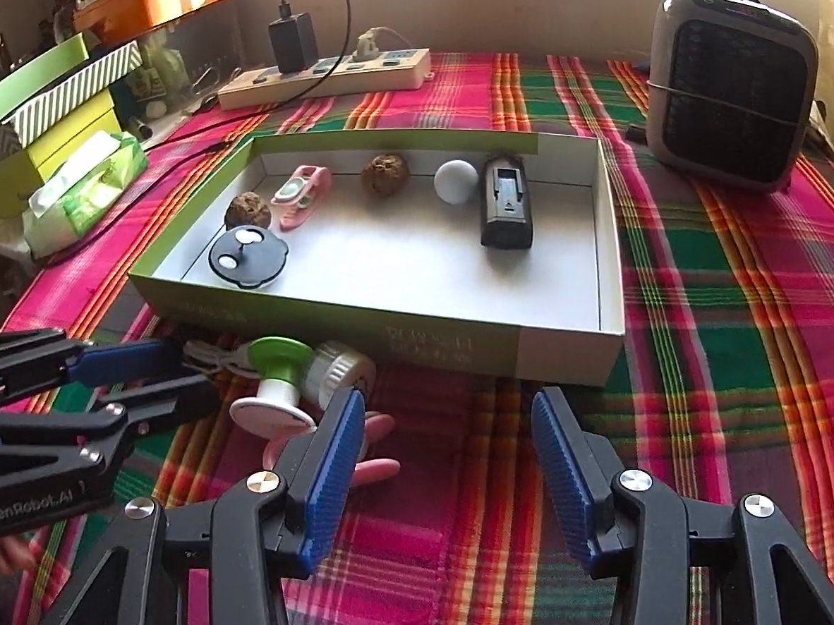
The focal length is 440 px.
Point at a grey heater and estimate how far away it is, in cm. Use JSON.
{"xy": [730, 98], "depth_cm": 20.9}
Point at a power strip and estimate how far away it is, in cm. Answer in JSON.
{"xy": [328, 77], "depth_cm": 40.8}
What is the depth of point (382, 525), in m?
0.134
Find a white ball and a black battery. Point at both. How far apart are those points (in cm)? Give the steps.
White ball: at (456, 180), depth ≈ 24.0 cm
Black battery: at (506, 211), depth ≈ 21.4 cm
Difference across the image ≈ 3.2 cm
Depth difference = 24.0 - 21.4 = 2.6 cm
Total distance = √(difference across the image² + depth difference²) = √(3.2² + 2.6²) = 4.1 cm
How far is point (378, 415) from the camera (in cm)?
15.0
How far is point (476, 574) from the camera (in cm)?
12.0
